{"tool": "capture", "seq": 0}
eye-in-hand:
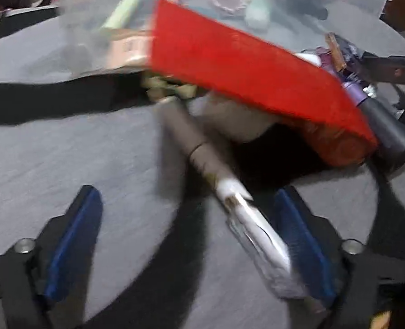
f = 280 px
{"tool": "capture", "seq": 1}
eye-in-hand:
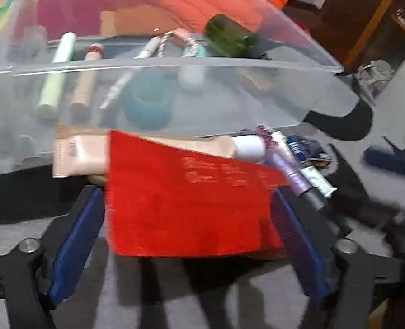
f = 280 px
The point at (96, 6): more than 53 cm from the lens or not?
No.
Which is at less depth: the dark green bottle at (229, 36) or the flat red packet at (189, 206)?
The flat red packet.
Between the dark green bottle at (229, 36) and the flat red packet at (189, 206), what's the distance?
Roughly 22.4 cm.
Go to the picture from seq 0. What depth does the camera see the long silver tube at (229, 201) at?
Roughly 12.4 cm.
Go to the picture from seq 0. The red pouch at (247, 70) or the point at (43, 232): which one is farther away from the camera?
The red pouch at (247, 70).
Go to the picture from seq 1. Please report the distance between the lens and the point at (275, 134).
Roughly 22.2 cm.
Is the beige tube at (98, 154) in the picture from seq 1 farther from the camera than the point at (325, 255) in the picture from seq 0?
Yes.
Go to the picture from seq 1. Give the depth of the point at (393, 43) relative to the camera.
Roughly 127.8 cm.
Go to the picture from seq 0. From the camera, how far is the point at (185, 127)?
Roughly 14.4 cm.
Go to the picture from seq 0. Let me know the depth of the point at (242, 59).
Roughly 10.7 cm.
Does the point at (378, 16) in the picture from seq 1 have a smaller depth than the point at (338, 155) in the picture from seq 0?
No.
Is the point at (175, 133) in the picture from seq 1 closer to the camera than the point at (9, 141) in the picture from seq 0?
No.
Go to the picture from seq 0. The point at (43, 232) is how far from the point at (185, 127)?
Roughly 8.8 cm.
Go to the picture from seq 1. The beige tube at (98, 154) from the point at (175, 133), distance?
Roughly 6.6 cm.
